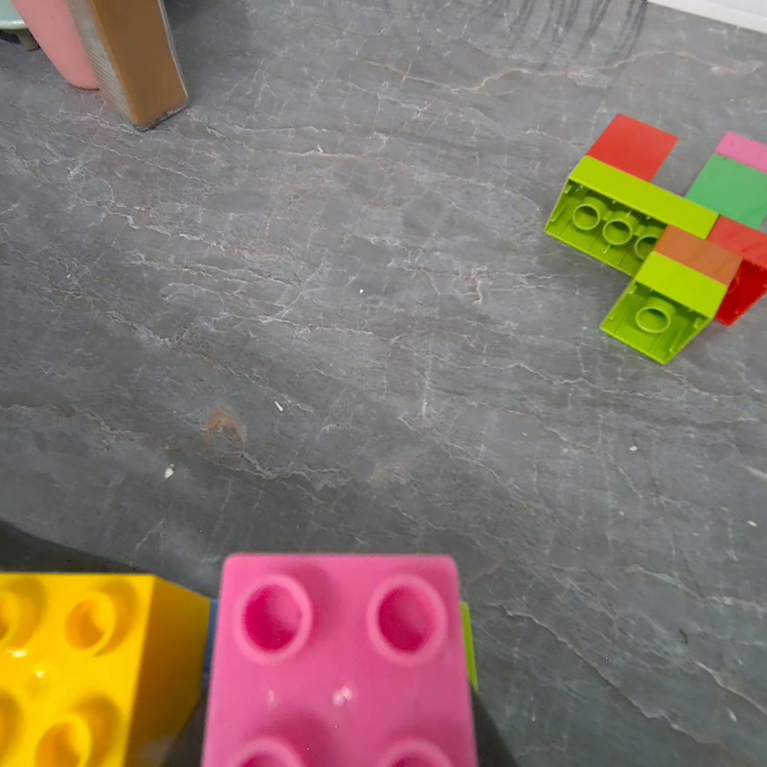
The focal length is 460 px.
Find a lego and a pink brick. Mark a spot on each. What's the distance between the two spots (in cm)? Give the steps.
Lego: at (765, 255), depth ≈ 19.3 cm
Pink brick: at (341, 734), depth ≈ 5.2 cm
Gap across the image ≈ 20.5 cm
Depth gap = 19.3 − 5.2 = 14.1 cm
Distance = √(gap across the image² + depth gap²) = √(20.5² + 14.1²) = 24.9 cm
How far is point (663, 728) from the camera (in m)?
0.149
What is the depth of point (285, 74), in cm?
31.7
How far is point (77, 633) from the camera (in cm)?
7.6
